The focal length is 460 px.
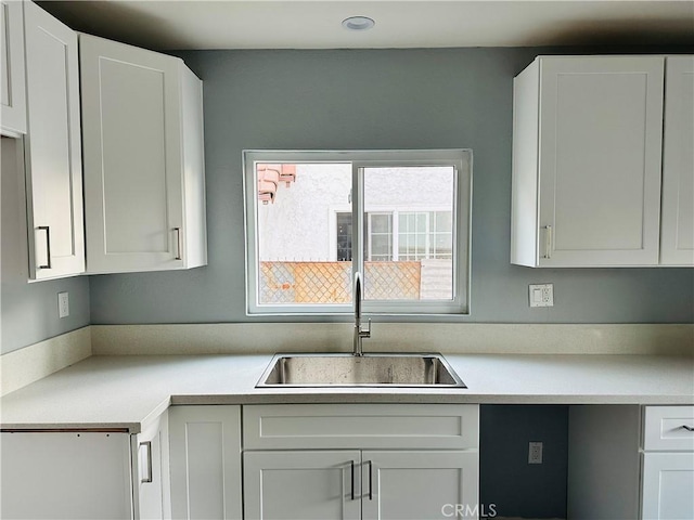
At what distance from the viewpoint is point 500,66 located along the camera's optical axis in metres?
2.11

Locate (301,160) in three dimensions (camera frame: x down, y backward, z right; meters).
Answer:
(-0.47, -2.20, -0.22)

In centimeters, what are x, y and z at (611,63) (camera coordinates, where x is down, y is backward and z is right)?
(-77, -179, 103)

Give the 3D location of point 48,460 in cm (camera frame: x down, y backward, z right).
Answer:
(61, -139, -91)

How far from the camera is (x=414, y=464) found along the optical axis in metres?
1.63

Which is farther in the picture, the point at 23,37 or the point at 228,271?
the point at 228,271

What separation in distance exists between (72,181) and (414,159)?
143 cm

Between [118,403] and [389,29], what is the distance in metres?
1.75

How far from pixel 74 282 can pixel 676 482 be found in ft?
8.19

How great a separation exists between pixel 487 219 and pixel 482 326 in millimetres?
505

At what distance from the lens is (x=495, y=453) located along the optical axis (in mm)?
2207

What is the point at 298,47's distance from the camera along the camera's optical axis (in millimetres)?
2088

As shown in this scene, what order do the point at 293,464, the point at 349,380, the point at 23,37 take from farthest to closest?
the point at 349,380, the point at 293,464, the point at 23,37

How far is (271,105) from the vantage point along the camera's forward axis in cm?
213

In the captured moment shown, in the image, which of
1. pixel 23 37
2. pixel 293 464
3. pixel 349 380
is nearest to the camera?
pixel 23 37

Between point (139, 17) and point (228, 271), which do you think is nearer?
point (139, 17)

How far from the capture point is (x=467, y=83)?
2.12 metres

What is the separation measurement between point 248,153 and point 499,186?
1.19 metres

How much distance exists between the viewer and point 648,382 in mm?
1693

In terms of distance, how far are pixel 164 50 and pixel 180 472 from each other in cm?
179

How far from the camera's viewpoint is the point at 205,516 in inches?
64.3

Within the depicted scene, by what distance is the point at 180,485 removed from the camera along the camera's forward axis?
1.62m
